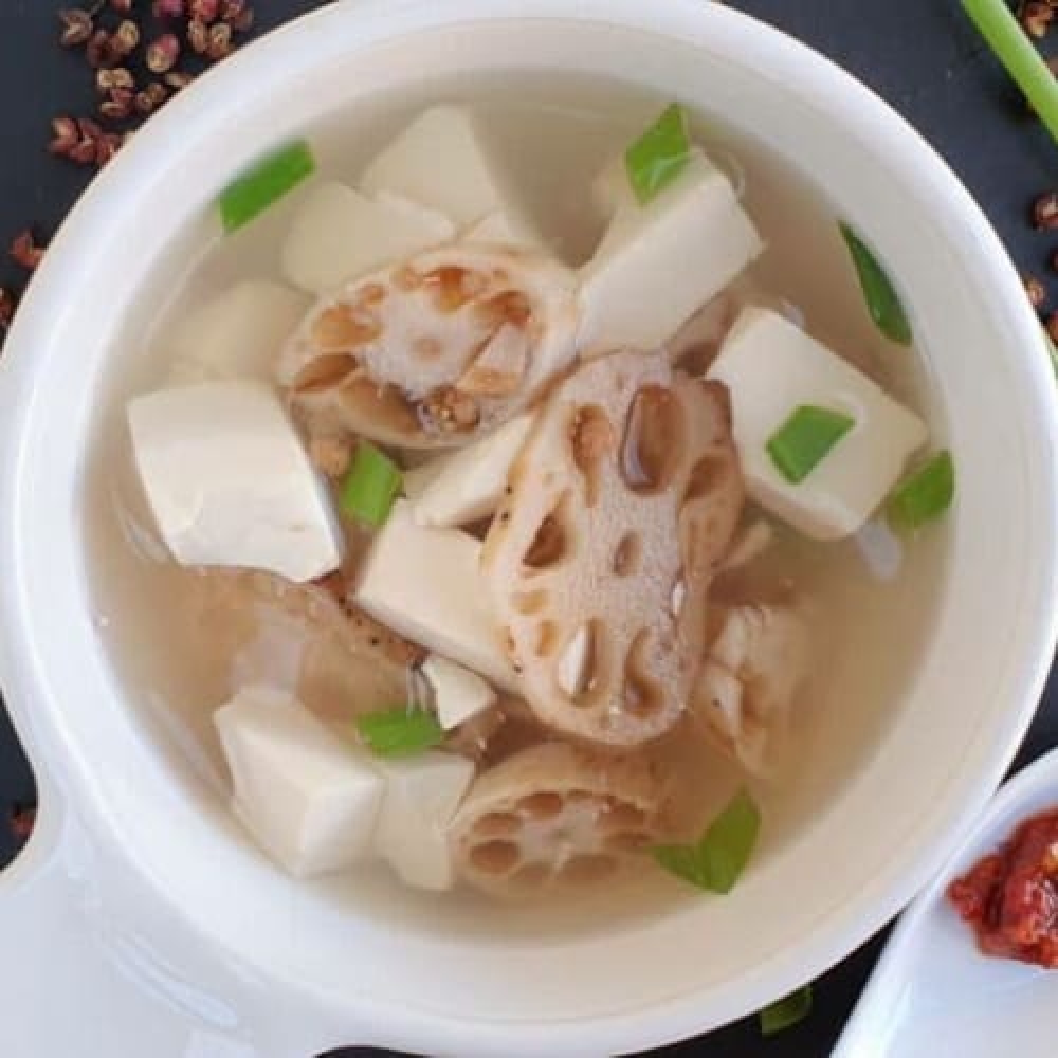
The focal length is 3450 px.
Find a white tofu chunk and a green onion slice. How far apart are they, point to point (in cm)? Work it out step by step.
White tofu chunk: at (826, 384), depth ≈ 53.7 cm
Green onion slice: at (879, 290), depth ≈ 53.6 cm
Difference across the image ≈ 1.7 cm
Depth difference = 53.7 - 53.6 = 0.1 cm
Total distance = √(difference across the image² + depth difference²) = √(1.7² + 0.1²) = 1.7 cm
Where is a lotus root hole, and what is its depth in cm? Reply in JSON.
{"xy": [652, 441], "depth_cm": 53.9}
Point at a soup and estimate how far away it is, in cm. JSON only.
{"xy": [521, 500], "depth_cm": 52.3}
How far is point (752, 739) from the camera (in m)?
0.55
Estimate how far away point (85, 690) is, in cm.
53.0
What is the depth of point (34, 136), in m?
0.58
